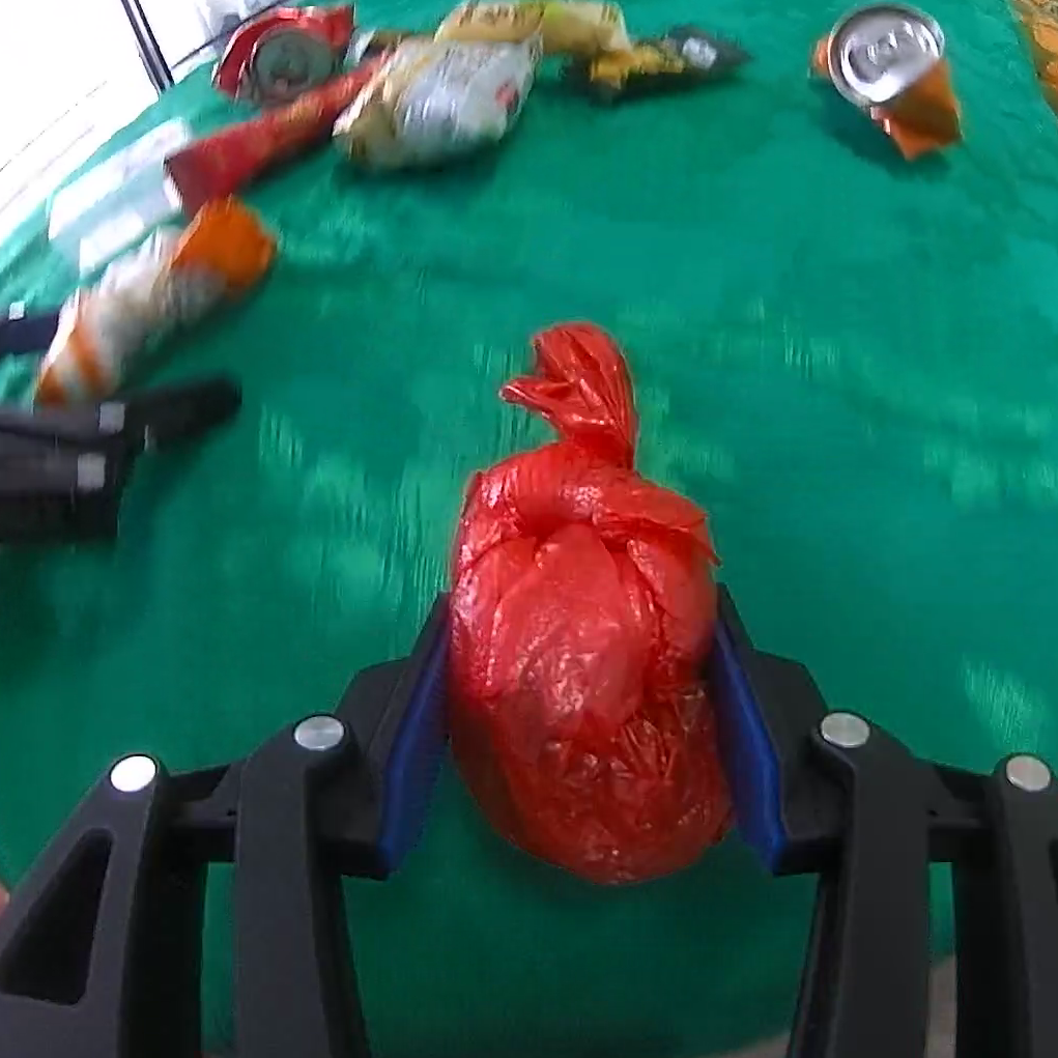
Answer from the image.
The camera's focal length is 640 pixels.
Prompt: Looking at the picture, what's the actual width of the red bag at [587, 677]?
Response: around 4.4 centimeters

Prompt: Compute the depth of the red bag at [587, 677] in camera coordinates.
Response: around 8.7 centimeters

